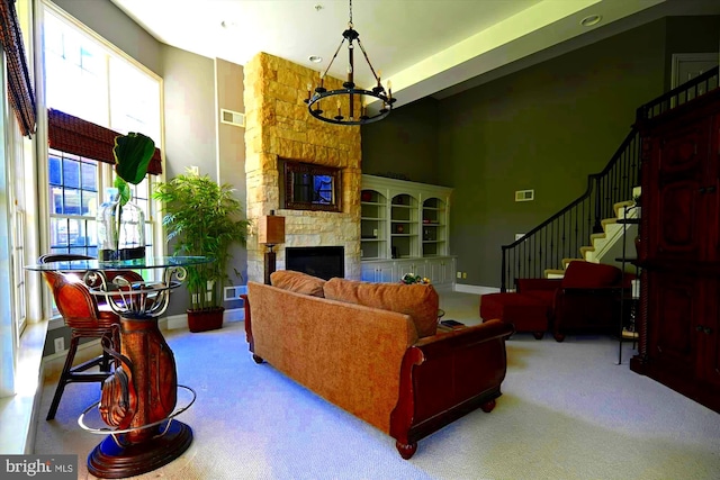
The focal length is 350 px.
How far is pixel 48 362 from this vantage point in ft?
9.61

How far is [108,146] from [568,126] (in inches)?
272

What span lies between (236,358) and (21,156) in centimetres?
245

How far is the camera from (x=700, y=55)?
17.4 feet

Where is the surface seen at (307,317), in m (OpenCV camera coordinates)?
(-0.36, 0.54, 2.40)

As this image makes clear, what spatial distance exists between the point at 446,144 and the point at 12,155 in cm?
728

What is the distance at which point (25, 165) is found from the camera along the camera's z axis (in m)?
2.83

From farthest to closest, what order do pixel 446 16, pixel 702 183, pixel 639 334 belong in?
1. pixel 446 16
2. pixel 639 334
3. pixel 702 183

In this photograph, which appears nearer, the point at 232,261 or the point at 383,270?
the point at 232,261

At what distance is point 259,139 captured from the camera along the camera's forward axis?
4.73 metres

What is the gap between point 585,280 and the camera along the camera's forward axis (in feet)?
13.7

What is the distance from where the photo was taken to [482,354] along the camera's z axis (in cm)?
219

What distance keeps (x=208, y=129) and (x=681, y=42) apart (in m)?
7.16

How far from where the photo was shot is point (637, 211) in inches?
163

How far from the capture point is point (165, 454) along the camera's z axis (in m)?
1.84

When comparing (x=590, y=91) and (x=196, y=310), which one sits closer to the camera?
(x=196, y=310)

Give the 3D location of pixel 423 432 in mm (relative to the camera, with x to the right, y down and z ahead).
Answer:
(346, 1046, 1889)

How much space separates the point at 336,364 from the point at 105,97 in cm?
382

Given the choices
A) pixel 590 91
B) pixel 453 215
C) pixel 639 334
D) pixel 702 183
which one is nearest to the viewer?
pixel 702 183

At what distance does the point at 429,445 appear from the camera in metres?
1.98

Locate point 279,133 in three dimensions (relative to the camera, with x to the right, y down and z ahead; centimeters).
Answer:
(-113, -150, 489)

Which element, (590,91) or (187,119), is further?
(590,91)

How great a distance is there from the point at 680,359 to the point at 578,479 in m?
1.71
